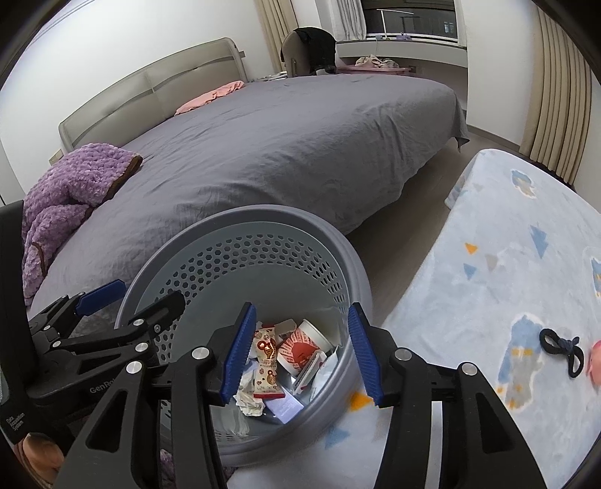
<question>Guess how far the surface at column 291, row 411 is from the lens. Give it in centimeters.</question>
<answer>The surface at column 291, row 411 lies at roughly 29.8 centimeters from the camera.</answer>
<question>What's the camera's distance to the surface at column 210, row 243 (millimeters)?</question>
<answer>The surface at column 210, row 243 appears at a camera distance of 286 millimeters.</answer>
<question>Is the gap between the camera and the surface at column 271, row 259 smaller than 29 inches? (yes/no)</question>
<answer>yes</answer>
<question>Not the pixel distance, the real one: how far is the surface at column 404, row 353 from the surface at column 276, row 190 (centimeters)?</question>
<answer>The actual distance between the surface at column 404, row 353 and the surface at column 276, row 190 is close to 34.8 centimeters.</answer>
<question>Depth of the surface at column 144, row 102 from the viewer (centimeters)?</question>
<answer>The camera is separated from the surface at column 144, row 102 by 132.6 centimeters.</answer>
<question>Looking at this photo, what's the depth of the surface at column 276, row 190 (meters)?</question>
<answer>In this image, the depth of the surface at column 276, row 190 is roughly 0.379 meters.</answer>
